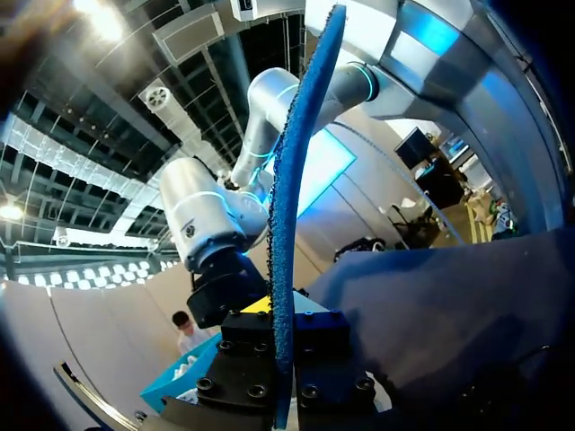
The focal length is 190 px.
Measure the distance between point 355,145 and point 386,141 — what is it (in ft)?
1.64

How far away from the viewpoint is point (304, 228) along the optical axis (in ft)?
7.42

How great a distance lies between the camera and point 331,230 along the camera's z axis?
217.9 centimetres

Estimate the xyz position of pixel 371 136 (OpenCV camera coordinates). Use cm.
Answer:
(117.4, -115.4, 224.3)

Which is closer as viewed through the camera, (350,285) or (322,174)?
(350,285)

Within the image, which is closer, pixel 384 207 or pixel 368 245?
pixel 368 245

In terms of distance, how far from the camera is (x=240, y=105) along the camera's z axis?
463.6 cm

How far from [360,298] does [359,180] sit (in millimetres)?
2033

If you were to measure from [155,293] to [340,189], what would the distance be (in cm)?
279.0

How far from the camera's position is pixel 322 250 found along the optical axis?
220.9 centimetres

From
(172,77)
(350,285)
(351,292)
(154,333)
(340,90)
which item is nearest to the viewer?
(340,90)

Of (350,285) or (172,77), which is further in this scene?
(172,77)

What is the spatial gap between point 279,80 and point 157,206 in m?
5.92

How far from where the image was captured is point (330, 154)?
1.66 m

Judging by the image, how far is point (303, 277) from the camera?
227.3 cm

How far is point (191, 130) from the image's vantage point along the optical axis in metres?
3.88

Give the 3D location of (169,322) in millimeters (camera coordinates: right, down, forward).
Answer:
(-1545, 1363, 1897)

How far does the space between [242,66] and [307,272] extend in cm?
474.2

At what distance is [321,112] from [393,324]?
0.42 metres

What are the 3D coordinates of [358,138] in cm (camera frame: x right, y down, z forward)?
(96.5, -109.0, 225.6)

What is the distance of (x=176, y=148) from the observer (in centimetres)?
403.1

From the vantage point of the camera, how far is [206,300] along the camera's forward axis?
0.15 metres

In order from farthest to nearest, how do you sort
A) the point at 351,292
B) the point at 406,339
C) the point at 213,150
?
the point at 213,150 → the point at 351,292 → the point at 406,339
